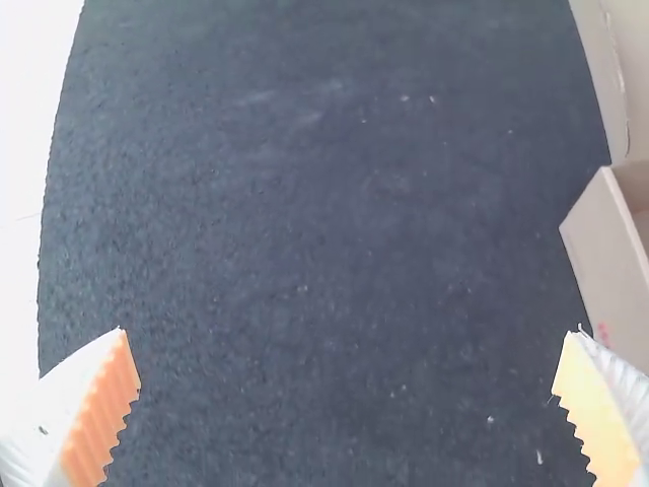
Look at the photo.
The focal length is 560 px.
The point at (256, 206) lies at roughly 0.366 m from the camera.
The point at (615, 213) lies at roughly 0.275 m from the camera.
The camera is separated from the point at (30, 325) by 0.341 m.
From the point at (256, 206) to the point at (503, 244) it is 0.164 m.
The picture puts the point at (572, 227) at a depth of 0.333 m.
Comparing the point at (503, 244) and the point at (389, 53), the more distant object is the point at (389, 53).
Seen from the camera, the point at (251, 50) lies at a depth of 0.416 m.
